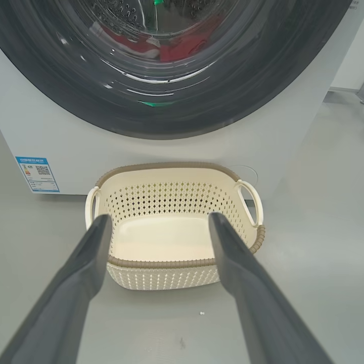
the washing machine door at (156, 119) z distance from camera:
38 cm
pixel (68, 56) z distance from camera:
33 cm
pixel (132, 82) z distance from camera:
37 cm
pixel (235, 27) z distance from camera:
35 cm
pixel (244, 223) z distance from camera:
44 cm
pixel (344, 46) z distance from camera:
37 cm
